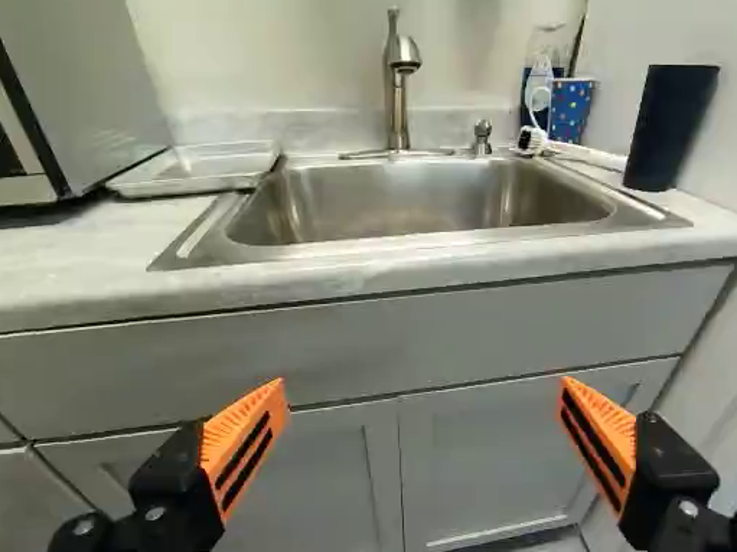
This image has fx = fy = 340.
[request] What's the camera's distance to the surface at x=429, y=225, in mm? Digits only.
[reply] 817
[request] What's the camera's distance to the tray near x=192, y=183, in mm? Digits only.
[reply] 596
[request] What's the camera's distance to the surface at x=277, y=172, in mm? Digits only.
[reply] 731
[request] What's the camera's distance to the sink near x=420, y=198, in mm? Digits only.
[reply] 797
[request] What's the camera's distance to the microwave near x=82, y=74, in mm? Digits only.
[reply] 577
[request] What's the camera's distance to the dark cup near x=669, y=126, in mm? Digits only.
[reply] 454
